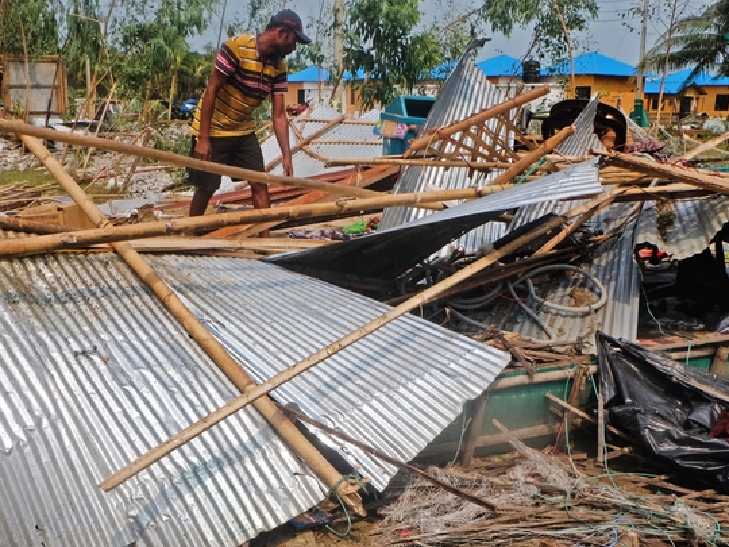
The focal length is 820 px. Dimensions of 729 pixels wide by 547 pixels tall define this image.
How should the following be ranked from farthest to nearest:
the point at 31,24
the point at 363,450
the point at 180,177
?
the point at 31,24 > the point at 180,177 > the point at 363,450

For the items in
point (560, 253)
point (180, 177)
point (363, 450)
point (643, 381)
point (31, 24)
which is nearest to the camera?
point (363, 450)

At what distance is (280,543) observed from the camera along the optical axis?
4.30 metres

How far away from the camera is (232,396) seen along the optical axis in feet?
14.1

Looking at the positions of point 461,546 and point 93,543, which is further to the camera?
point 461,546

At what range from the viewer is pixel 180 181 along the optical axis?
626 inches

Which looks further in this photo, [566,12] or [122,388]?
[566,12]

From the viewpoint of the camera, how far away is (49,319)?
420cm

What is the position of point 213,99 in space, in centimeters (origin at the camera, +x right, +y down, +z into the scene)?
(-124, -142, 675)

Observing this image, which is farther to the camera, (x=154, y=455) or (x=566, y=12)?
(x=566, y=12)

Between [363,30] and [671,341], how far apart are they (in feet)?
32.4

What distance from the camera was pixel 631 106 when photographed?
29346 millimetres

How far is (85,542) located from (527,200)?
3.21 metres

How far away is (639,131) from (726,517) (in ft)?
27.8

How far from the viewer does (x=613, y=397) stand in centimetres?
534

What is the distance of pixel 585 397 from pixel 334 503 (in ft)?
6.53

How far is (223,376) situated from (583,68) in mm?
33232

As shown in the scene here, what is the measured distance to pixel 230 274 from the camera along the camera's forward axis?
5505 millimetres

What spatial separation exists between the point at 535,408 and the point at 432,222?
142 cm

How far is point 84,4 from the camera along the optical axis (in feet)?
72.3

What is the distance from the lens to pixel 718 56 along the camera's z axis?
86.3 ft

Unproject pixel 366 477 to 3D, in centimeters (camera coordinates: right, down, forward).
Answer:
(1, 107, 424)

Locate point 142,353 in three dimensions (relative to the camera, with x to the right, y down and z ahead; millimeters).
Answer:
(-1202, 431, 4336)
